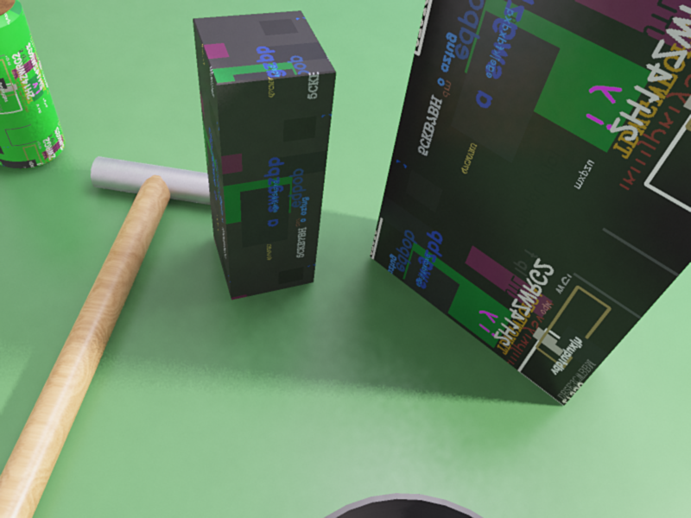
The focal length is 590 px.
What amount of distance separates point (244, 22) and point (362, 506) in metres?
0.282

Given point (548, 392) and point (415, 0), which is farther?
point (415, 0)

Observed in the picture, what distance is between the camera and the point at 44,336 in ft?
1.377

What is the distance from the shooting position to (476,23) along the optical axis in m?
0.313

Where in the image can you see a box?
[264,144]

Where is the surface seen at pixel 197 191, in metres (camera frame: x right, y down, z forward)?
(-0.125, -0.057, 0.499)

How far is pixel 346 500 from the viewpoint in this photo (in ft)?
1.213

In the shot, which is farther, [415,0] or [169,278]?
[415,0]

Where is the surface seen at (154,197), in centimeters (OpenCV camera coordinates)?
(-15.7, -5.1, 48.4)

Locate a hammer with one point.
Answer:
(92, 325)

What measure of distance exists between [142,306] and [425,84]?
0.858 ft

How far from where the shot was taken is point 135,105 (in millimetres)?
594

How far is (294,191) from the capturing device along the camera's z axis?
0.387 meters

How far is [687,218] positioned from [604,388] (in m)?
0.193

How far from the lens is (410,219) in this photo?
0.436 metres

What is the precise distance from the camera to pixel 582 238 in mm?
339

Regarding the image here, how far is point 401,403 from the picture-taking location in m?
0.416

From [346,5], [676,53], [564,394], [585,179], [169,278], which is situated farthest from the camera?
[346,5]

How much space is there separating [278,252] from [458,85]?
17.4 centimetres
